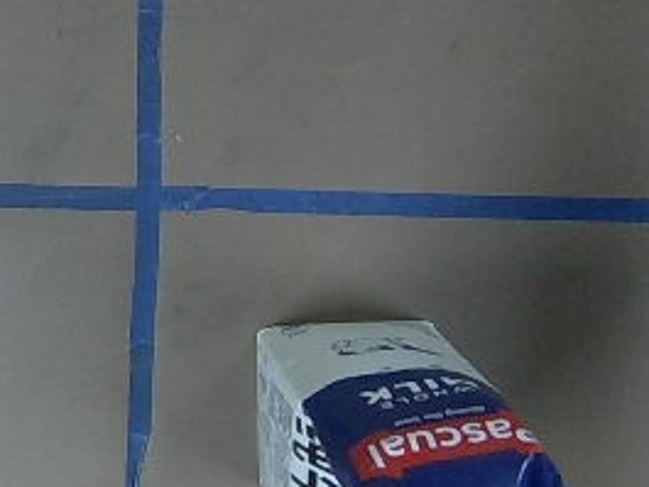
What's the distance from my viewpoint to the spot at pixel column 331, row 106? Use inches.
18.7in
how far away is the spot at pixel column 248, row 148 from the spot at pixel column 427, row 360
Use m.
0.127m
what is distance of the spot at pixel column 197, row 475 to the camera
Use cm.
49.6cm
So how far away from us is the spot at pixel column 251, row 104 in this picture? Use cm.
47.1cm
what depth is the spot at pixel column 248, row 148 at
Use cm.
47.4cm
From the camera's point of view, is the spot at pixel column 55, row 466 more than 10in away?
Yes
